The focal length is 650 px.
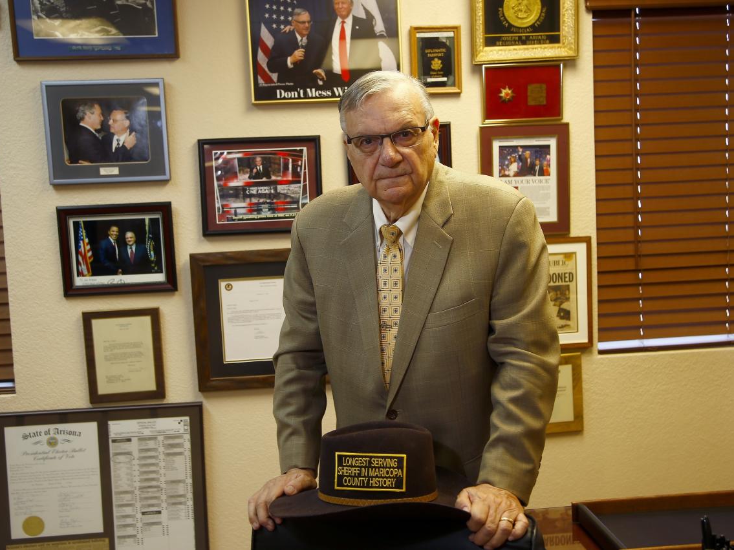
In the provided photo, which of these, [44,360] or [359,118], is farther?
[44,360]

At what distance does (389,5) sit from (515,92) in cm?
53

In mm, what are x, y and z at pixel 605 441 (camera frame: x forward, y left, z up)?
(2445, -891, -623)

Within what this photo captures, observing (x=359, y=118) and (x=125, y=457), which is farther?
(x=125, y=457)

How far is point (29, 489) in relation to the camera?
2.28 meters

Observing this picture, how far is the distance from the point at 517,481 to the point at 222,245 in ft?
4.57

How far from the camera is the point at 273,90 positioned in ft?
7.32

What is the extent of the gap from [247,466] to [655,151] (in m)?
1.91

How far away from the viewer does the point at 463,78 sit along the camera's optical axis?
2284 millimetres

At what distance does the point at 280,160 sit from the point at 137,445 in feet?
3.67

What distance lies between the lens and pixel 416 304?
1345mm

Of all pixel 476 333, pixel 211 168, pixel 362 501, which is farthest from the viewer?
pixel 211 168

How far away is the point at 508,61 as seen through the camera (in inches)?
88.9

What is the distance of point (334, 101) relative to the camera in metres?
2.26

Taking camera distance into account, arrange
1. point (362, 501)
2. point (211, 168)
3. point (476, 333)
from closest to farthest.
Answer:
point (362, 501)
point (476, 333)
point (211, 168)

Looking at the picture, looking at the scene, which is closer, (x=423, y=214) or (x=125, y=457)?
(x=423, y=214)

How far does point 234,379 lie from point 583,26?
5.74ft

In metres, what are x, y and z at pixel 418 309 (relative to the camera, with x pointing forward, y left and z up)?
(1.34, -0.11, -0.07)

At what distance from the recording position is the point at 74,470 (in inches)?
90.2

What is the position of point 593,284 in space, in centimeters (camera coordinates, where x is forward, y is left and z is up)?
(240, -83, -3)

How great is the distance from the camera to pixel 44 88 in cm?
215

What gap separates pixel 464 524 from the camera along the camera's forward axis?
1.11m

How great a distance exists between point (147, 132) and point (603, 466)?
2.04 m
